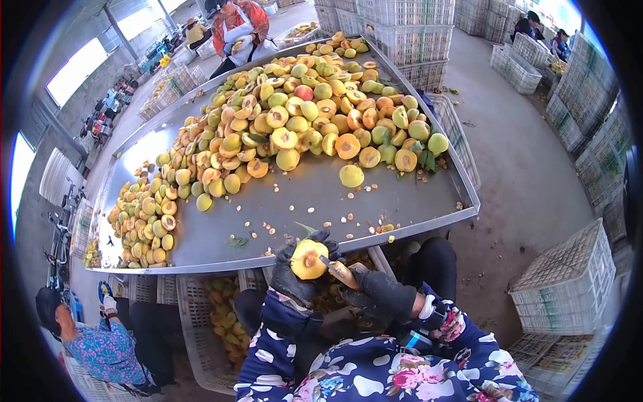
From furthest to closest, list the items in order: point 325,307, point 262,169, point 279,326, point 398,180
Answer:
point 325,307
point 262,169
point 398,180
point 279,326

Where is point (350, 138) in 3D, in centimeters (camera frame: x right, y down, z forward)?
(6.6, -16.7, 55.4)

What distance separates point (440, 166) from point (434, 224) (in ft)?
0.65

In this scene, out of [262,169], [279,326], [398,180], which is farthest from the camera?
[262,169]

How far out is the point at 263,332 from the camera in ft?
0.91

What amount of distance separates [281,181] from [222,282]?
1.876 ft

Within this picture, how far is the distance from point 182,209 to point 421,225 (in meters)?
0.78

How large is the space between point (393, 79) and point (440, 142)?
42.2 centimetres

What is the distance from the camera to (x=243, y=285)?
0.61 metres

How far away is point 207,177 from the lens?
1.876 feet

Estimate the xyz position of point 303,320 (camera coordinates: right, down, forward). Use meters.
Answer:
(-0.039, 0.212, 0.310)

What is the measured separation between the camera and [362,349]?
1.106 feet

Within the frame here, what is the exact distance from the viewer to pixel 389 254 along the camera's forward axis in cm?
87.8

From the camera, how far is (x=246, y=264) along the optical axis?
0.44 metres

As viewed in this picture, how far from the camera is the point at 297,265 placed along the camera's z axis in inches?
12.72

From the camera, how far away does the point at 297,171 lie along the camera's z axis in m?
0.61

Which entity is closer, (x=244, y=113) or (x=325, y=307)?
(x=244, y=113)

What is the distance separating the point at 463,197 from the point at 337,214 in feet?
1.11

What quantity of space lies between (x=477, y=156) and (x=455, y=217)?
843 millimetres

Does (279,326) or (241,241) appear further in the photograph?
(241,241)

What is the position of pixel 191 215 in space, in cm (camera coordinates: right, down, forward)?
(-47.3, 6.0, 60.8)

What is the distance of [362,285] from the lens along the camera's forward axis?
289 mm

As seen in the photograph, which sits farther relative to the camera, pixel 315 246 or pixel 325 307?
pixel 325 307
